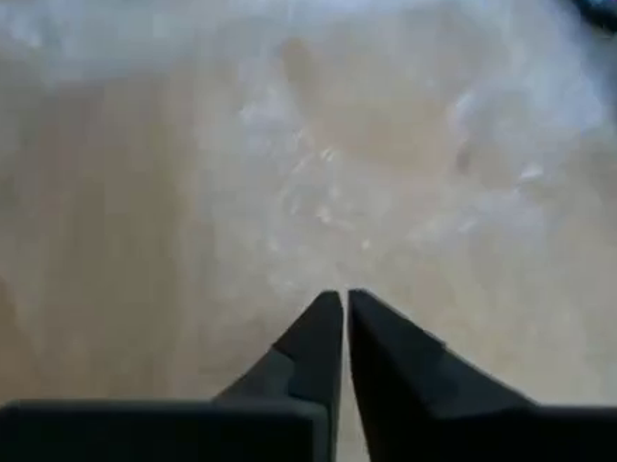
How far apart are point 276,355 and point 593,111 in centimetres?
27.3

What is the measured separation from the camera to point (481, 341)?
15.5 centimetres

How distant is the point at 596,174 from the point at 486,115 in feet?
0.214

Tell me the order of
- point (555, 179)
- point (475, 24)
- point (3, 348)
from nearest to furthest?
point (3, 348) → point (555, 179) → point (475, 24)

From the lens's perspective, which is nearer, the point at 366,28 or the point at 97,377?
the point at 97,377

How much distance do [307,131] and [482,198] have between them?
3.10 inches

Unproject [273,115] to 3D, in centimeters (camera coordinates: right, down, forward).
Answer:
(-1.3, -4.4, 17.1)

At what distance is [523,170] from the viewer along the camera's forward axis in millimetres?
212

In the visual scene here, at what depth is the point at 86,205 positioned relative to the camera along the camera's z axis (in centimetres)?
12.7

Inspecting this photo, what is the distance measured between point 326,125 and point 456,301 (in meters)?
0.082

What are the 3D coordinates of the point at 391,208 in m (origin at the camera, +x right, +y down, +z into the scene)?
(0.030, -0.008, 0.170)

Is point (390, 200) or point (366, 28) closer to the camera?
point (390, 200)

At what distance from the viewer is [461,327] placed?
0.507ft

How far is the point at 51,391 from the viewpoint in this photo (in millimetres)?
102

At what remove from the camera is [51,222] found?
0.397 ft

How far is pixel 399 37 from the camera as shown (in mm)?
231

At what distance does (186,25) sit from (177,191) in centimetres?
8.0

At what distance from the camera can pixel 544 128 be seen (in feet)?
0.777

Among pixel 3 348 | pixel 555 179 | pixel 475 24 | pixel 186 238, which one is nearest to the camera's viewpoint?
pixel 3 348

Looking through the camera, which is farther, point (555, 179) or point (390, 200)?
point (555, 179)

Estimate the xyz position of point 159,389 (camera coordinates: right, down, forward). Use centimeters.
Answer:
(-3.7, 3.9, 11.1)

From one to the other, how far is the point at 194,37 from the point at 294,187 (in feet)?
0.248

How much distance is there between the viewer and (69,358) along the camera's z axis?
0.107 metres
